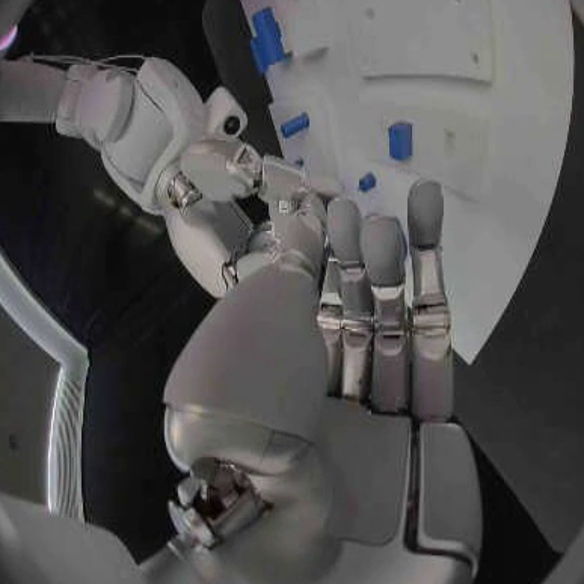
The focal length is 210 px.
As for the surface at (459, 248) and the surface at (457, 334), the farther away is the surface at (457, 334).
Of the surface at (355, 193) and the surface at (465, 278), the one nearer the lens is the surface at (465, 278).
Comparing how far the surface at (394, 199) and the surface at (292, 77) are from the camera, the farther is the surface at (292, 77).
